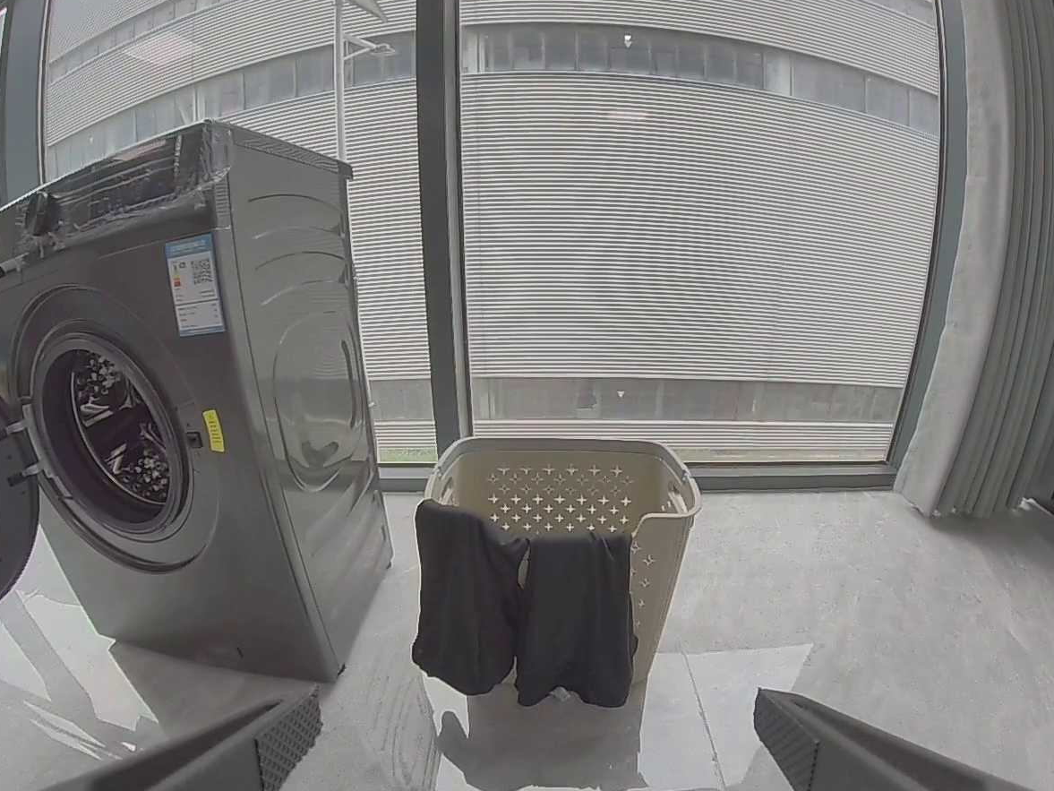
**With the gripper camera view in mind, would the dark garment at column 467, row 626 be narrower than 33 cm?**
Yes

**Is the beige laundry basket at column 533, row 487 sitting left or right of the grey washing machine at column 162, row 305 in the photo?**
Right

**When the grey washing machine at column 162, row 305 is moved over to the beige laundry basket at column 533, row 487, does it end up farther from the camera or closer to it?**
Farther

